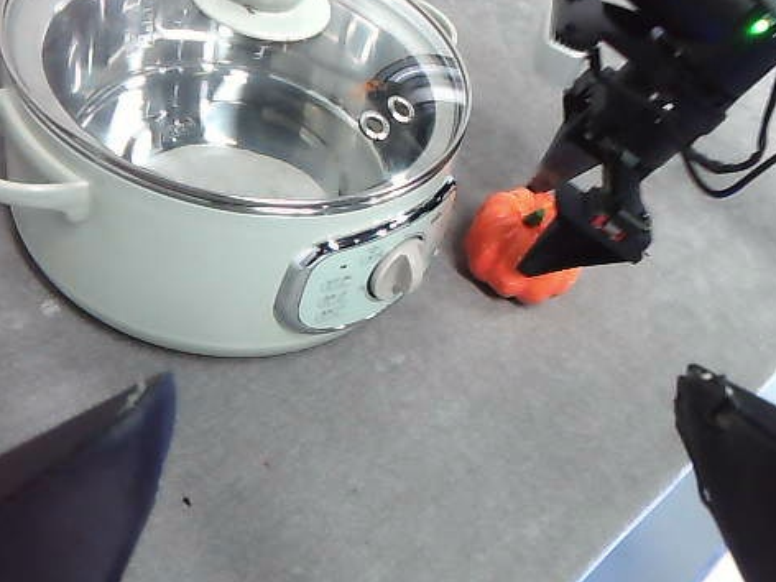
Operator: Which way does the lid slide in the picture if it's pulled away from the orange pumpkin, right or left?
Robot: left
Operator: Which sits closer to the frame's right border: the lid or the orange pumpkin?
Robot: the orange pumpkin
Operator: Which half of the frame is the better place to drop a tool that must not touch the part of the pot located at (229, 114), left or right?
Robot: right
Operator: If a banner gradually covered the image from the top down, which of the orange pumpkin or the lid would be hidden first?
Robot: the lid
